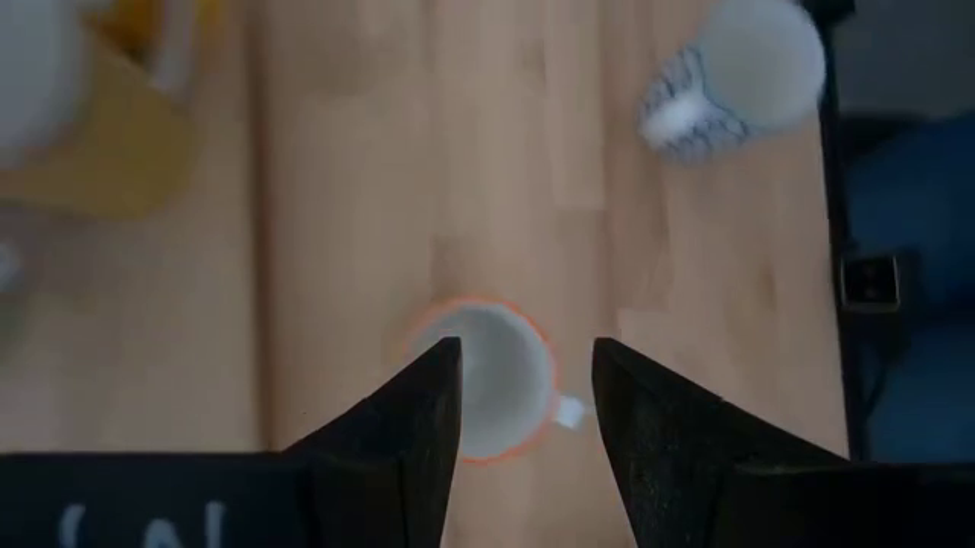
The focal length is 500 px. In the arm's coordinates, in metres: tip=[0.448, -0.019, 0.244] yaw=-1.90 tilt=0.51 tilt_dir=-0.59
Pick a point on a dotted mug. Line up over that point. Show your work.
Dotted mug: pixel (480, 379)
Spot straight below the gripper: (457, 356)
Gap right in the image ~ 0.010 m
Gap up in the image ~ -0.014 m
Image right, in the arm's axes = (cos(yaw), sin(yaw)) = (cos(-1.90), sin(-1.90)) = (-0.323, -0.946)
Image up, in the arm's axes = (-sin(yaw), cos(yaw)) = (0.946, -0.323)
Move = gap right * image right + gap up * image up = 0.010 * (-0.323, -0.946) + (-0.014) * (0.946, -0.323) = (-0.016, -0.005) m
Goal = tip + move = (0.448, -0.019) + (-0.016, -0.005) = (0.432, -0.024) m
Distance to move = sqrt((-0.016)**2 + (-0.005)**2) = 0.017 m
Already lined up (within 0.02 m)? 0.017 < 0.02, so yes
